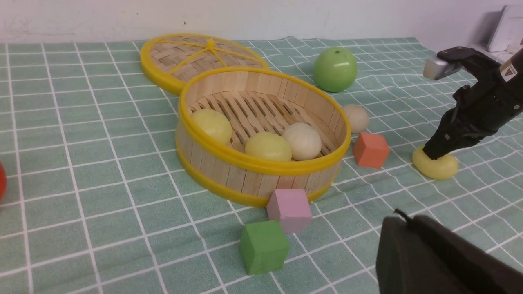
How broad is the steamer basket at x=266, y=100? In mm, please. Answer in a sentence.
It measures about 192 millimetres.

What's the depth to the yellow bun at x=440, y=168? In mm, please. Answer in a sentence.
The depth is 514 millimetres.

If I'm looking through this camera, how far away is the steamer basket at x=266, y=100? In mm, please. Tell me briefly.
Around 550 millimetres.

